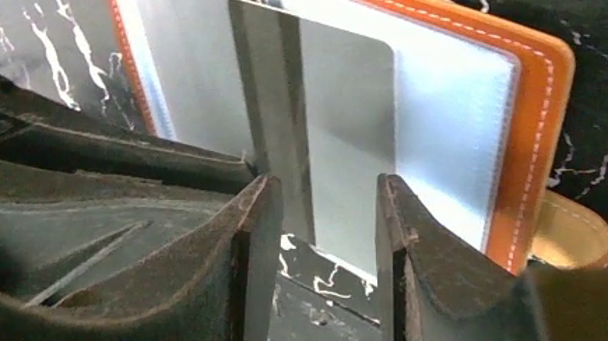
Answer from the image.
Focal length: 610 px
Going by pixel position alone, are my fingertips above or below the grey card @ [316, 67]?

below

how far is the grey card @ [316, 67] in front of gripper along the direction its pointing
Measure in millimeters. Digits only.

33

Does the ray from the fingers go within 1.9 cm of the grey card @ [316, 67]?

yes

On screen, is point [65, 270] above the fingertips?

no

